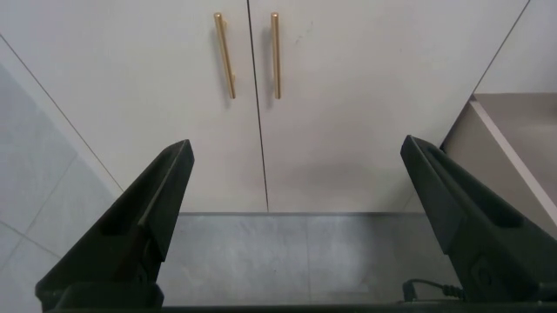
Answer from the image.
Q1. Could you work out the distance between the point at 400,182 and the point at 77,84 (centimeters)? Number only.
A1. 73.7

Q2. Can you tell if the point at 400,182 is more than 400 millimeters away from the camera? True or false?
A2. True.

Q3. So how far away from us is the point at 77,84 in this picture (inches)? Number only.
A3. 19.8

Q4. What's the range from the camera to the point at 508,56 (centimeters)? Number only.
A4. 46.8

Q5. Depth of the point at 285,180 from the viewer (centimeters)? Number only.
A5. 72.7

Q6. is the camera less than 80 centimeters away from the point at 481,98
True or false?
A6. True.

